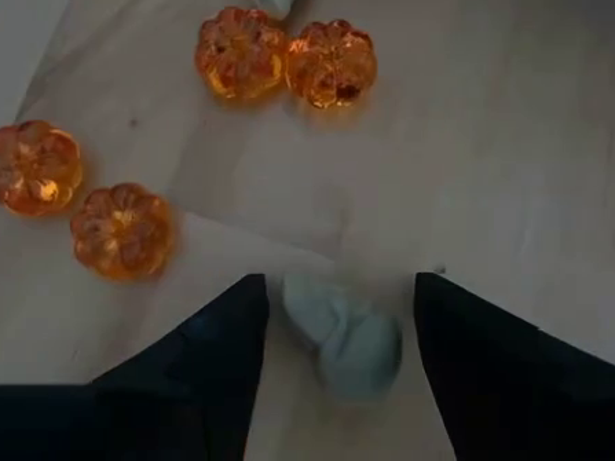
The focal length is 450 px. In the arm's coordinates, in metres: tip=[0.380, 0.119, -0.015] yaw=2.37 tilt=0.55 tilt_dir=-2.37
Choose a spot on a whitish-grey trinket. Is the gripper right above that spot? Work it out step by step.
Whitish-grey trinket: pixel (341, 333)
Spot straight below the gripper: (339, 290)
Error right in the picture ≈ -0.001 m
Error up in the picture ≈ -0.009 m
Picture right, in the arm's axes = (cos(yaw), sin(yaw)) = (cos(2.37), sin(2.37)) = (-0.717, 0.697)
Picture up, in the arm's axes = (-sin(yaw), cos(yaw)) = (-0.697, -0.717)
Move = error right · picture right + error up · picture up = -0.001 · (-0.717, 0.697) + (-0.009) · (-0.697, -0.717) = (0.007, 0.006) m
New position = tip + move = (0.380, 0.119) + (0.007, 0.006) = (0.387, 0.125) m
Distance to move = √(0.007² + 0.006²) = 0.009 m
Lined up (within 0.02 m)? 0.009 < 0.02, so yes
